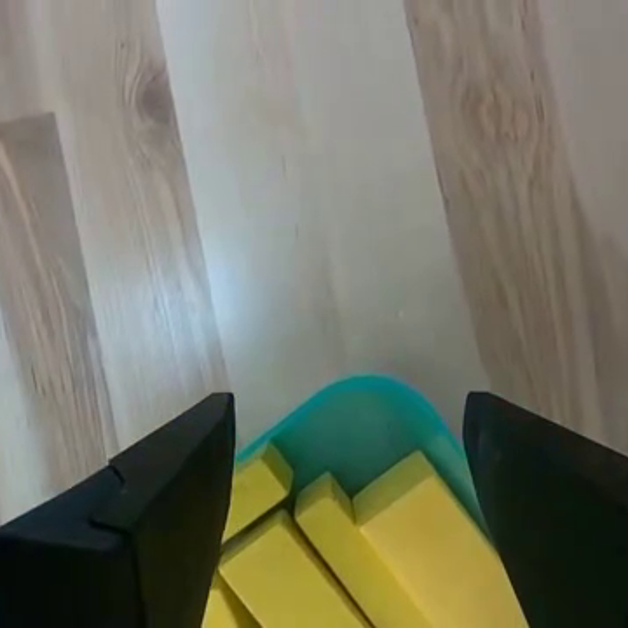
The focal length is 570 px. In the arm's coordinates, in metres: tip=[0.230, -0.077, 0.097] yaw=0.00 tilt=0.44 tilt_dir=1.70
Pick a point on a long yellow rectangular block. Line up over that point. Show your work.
Long yellow rectangular block: at (323, 508)
Going straight down, the gripper lands at: (345, 396)
Gap right in the picture ≈ -0.007 m
Gap up in the picture ≈ -0.034 m
Picture right, in the arm's axes = (cos(yaw), sin(yaw)) = (cos(0.00), sin(0.00)) = (1.000, 0.000)
Picture up, in the arm's axes = (-sin(yaw), cos(yaw)) = (0.000, 1.000)
Move = gap right · picture right + gap up · picture up = -0.007 · (1.000, 0.000) + (-0.034) · (0.000, 1.000) = (-0.007, -0.034) m
Goal = tip + move = (0.230, -0.077) + (-0.007, -0.034) = (0.223, -0.111) m
Distance to move = √((-0.007)² + (-0.034)²) = 0.035 m
Lined up before the move (within 0.02 m)? 0.035 ≥ 0.02, so no
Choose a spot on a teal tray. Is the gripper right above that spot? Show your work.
Teal tray: at (367, 421)
Going straight down, the gripper lands at: (345, 396)
Gap right in the picture ≈ 0.008 m
Gap up in the picture ≈ -0.009 m
Picture right, in the arm's axes = (cos(yaw), sin(yaw)) = (cos(0.00), sin(0.00)) = (1.000, 0.000)
Picture up, in the arm's axes = (-sin(yaw), cos(yaw)) = (0.000, 1.000)
Move = gap right · picture right + gap up · picture up = 0.008 · (1.000, 0.000) + (-0.009) · (0.000, 1.000) = (0.008, -0.009) m
Goal = tip + move = (0.230, -0.077) + (0.008, -0.009) = (0.238, -0.086) m
Distance to move = √(0.008² + (-0.009)²) = 0.012 m
Lined up (within 0.02 m)? 0.012 < 0.02, so yes
